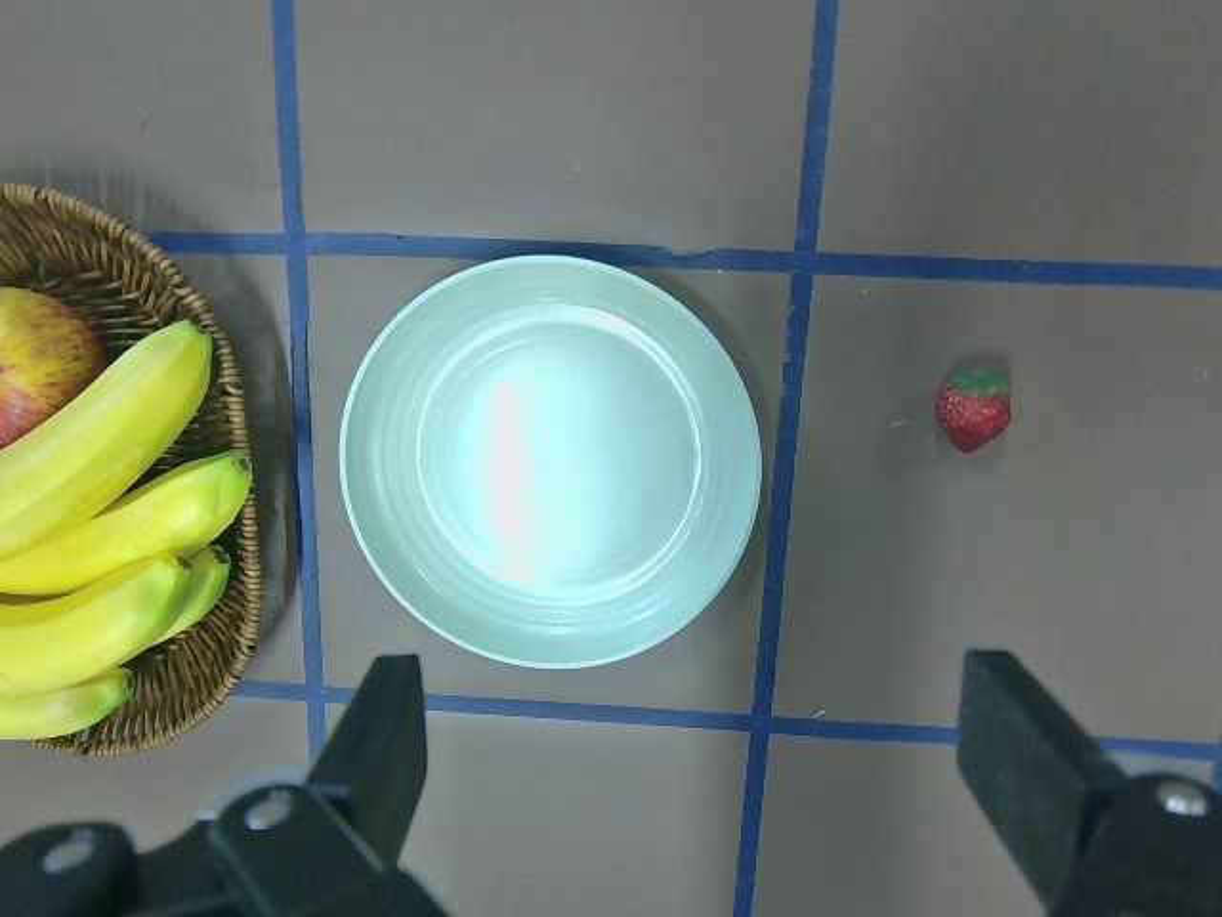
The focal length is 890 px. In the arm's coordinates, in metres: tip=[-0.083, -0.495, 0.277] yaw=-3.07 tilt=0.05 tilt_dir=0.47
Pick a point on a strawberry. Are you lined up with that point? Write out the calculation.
Strawberry: pixel (974, 402)
Spot straight below the gripper: (687, 411)
Error right in the image ≈ 0.127 m
Error up in the image ≈ 0.006 m
Image right, in the arm's axes = (cos(yaw), sin(yaw)) = (cos(-3.07), sin(-3.07)) = (-0.997, -0.072)
Image up, in the arm's axes = (-sin(yaw), cos(yaw)) = (0.072, -0.997)
Move = error right × image right + error up × image up = 0.127 × (-0.997, -0.072) + 0.006 × (0.072, -0.997) = (-0.126, -0.015) m
Target = tip + move = (-0.083, -0.495) + (-0.126, -0.015) = (-0.209, -0.510) m
Distance to move = √((-0.126)² + (-0.015)²) = 0.127 m
Lined up (within 0.02 m)? 0.127 ≥ 0.02, so no
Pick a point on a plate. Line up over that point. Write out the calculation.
Plate: pixel (548, 434)
Spot straight below the gripper: (687, 411)
Error right in the image ≈ -0.067 m
Error up in the image ≈ -0.011 m
Image right, in the arm's axes = (cos(yaw), sin(yaw)) = (cos(-3.07), sin(-3.07)) = (-0.997, -0.072)
Image up, in the arm's axes = (-sin(yaw), cos(yaw)) = (0.072, -0.997)
Move = error right × image right + error up × image up = -0.067 × (-0.997, -0.072) + (-0.011) × (0.072, -0.997) = (0.066, 0.016) m
Target = tip + move = (-0.083, -0.495) + (0.066, 0.016) = (-0.017, -0.479) m
Distance to move = √(0.066² + 0.016²) = 0.068 m
Lined up before the move (within 0.02 m)? 0.068 ≥ 0.02, so no
